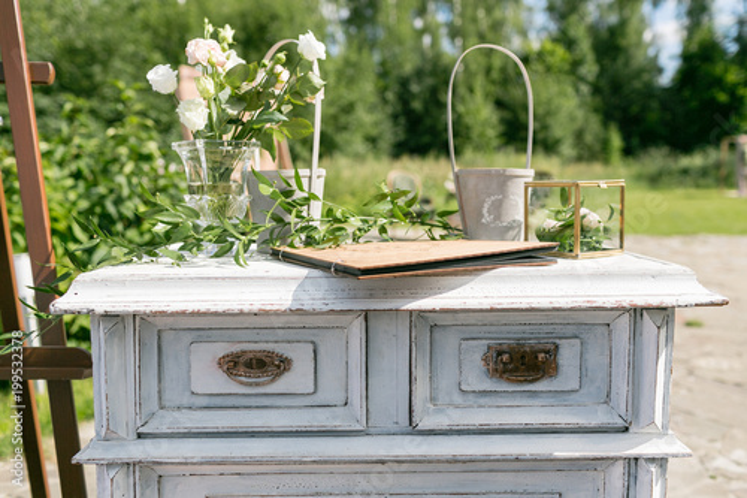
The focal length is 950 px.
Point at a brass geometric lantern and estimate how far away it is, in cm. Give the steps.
Position in the image: (575, 216)
Edges: (525, 208), (623, 223)
Apparent span = sqrt((623 - 525)^2 + (223 - 208)^2) = 99 px
Actual span ≈ 14.1 cm
Distance = focal length * actual span / apparent span = 950 * 14.1 / 99 = 135.3 cm
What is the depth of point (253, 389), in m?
1.26
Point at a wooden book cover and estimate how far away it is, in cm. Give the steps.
Position in the image: (419, 257)
Edges: (275, 254), (556, 246)
Apparent span = sqrt((556 - 275)^2 + (254 - 246)^2) = 281 px
Actual span ≈ 35.5 cm
Distance = focal length * actual span / apparent span = 950 * 35.5 / 281 = 120.0 cm
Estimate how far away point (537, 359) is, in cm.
125.8
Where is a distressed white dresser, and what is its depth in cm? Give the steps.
Position in the image: (383, 380)
Edges: (96, 380), (670, 374)
Apparent span = sqrt((670 - 96)^2 + (380 - 374)^2) = 574 px
Actual span ≈ 75.7 cm
Distance = focal length * actual span / apparent span = 950 * 75.7 / 574 = 125.3 cm
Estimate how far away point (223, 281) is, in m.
1.22
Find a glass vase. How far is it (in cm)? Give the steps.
Position in the image: (218, 177)
Edges: (215, 141), (221, 219)
Apparent span = sqrt((221 - 215)^2 + (219 - 141)^2) = 78 px
Actual span ≈ 11.1 cm
Distance = focal length * actual span / apparent span = 950 * 11.1 / 78 = 135.2 cm
